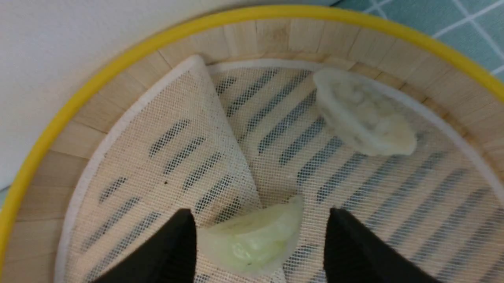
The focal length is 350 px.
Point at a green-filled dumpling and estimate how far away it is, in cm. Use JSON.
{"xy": [252, 244], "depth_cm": 16.2}
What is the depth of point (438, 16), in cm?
21.9
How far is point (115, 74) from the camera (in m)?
0.185
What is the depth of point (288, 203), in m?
0.182
